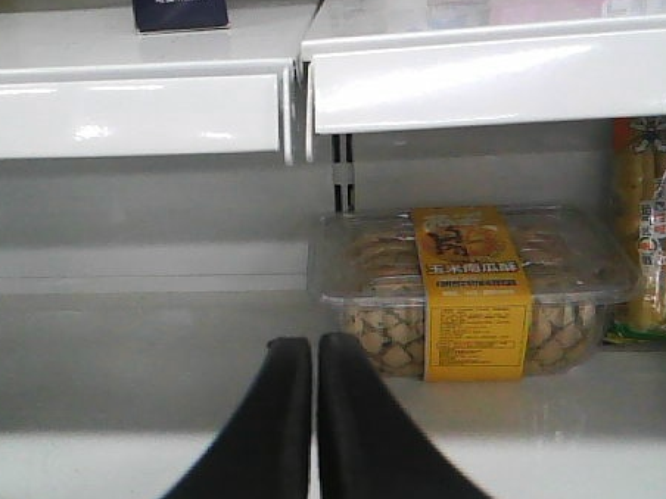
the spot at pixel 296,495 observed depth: 0.075m
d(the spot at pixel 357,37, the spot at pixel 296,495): 0.208m
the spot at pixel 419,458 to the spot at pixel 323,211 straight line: 0.593m
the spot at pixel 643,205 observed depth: 0.584m
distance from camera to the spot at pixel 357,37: 0.256m
